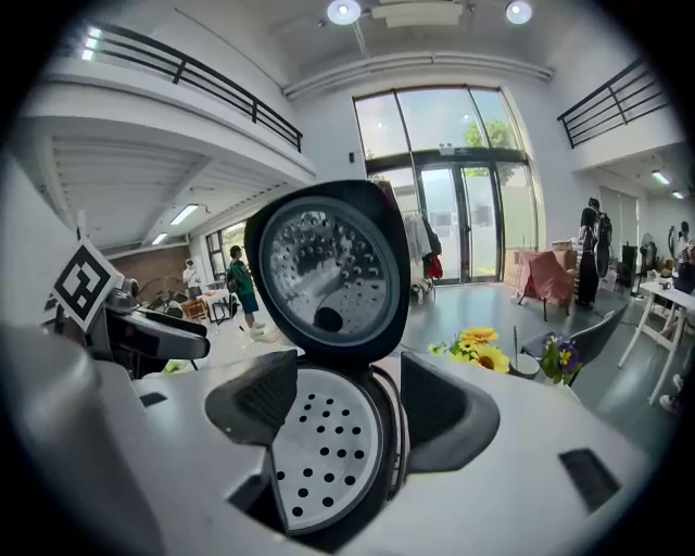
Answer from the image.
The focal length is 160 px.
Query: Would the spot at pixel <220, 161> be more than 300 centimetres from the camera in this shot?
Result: no
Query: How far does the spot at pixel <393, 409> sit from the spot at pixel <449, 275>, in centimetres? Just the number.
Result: 339.1
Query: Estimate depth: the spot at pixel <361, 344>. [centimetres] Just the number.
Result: 23.5
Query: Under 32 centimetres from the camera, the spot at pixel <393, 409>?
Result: yes
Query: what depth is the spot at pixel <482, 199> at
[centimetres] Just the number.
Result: 242.7
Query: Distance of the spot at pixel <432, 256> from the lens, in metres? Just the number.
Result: 2.505
